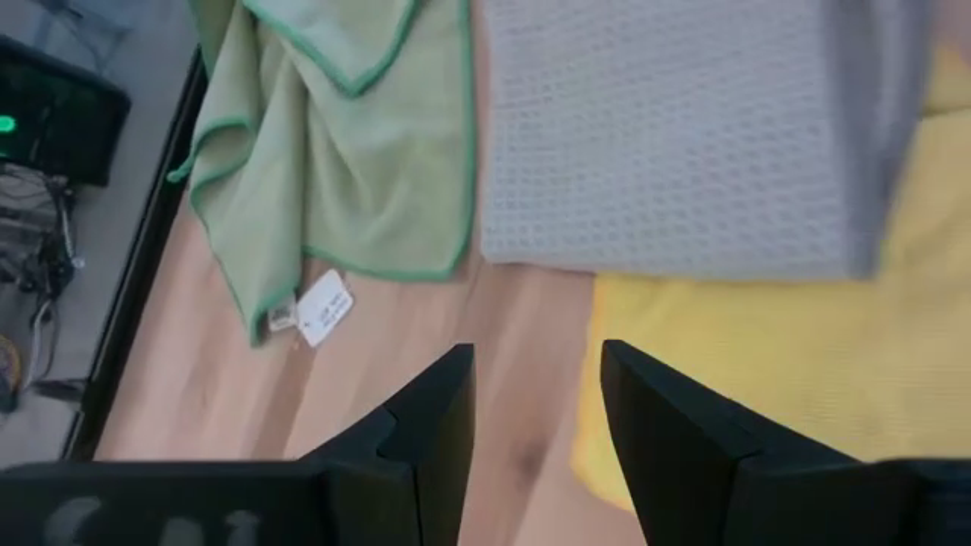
Tell me the x, y, z offset in cm from the gripper's fingertips to the white tag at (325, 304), along camera axes x right, y down, z forward.
-12.4, -0.2, 22.9
